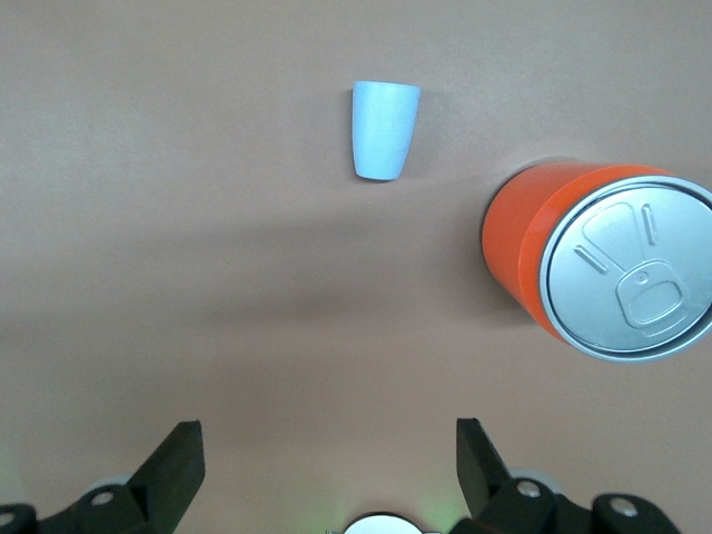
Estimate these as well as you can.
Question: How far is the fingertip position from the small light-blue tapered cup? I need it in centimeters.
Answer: 40.0

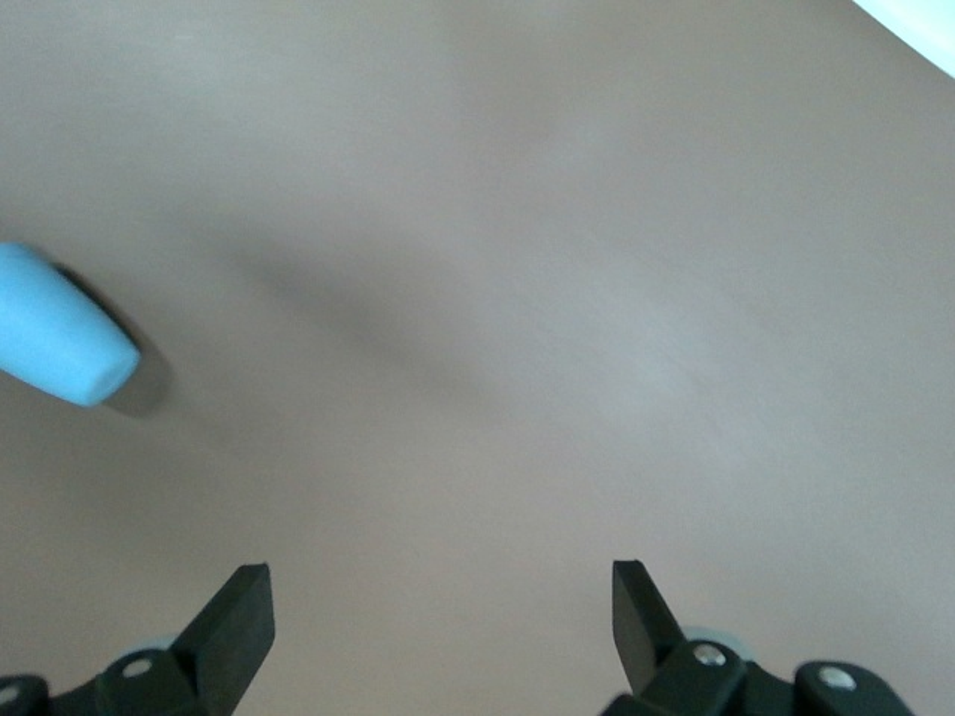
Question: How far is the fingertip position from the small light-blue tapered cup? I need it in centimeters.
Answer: 35.5

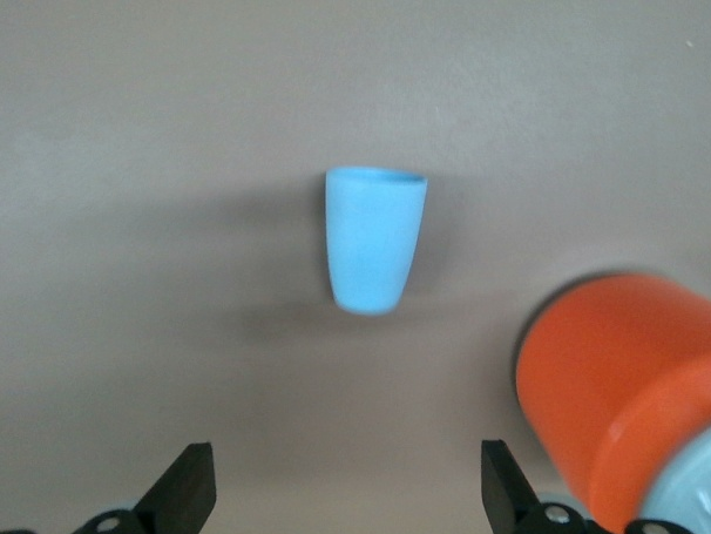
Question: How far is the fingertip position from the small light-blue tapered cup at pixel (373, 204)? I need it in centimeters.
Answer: 19.7

